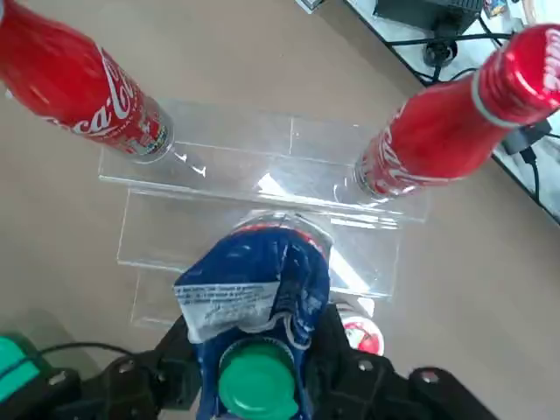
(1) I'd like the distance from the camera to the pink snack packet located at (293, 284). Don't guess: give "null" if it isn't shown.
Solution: null
(2) Tell me the distance from the camera to the spot at pixel (346, 325).
Solution: 32.2 cm
